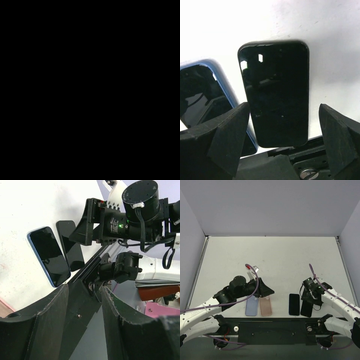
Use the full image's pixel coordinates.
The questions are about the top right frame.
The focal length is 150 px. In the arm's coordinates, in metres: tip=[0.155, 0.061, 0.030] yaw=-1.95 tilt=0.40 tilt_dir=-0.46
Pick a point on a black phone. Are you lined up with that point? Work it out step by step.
Black phone: pixel (276, 95)
Going straight down, the gripper lands at: (283, 93)
Error right in the image: about -0.007 m
Error up in the image: about -0.003 m
Image right, in the arm's axes = (cos(yaw), sin(yaw)) = (cos(-1.95), sin(-1.95)) = (-0.370, -0.929)
Image up, in the arm's axes = (-sin(yaw), cos(yaw)) = (0.929, -0.370)
Move = error right * image right + error up * image up = -0.007 * (-0.370, -0.929) + (-0.003) * (0.929, -0.370) = (0.000, 0.008) m
Goal = tip + move = (0.155, 0.061) + (0.000, 0.008) = (0.155, 0.069) m
Length of the move = sqrt(0.000^2 + 0.008^2) = 0.008 m
Lined up (within 0.02 m)? 0.008 < 0.02, so yes
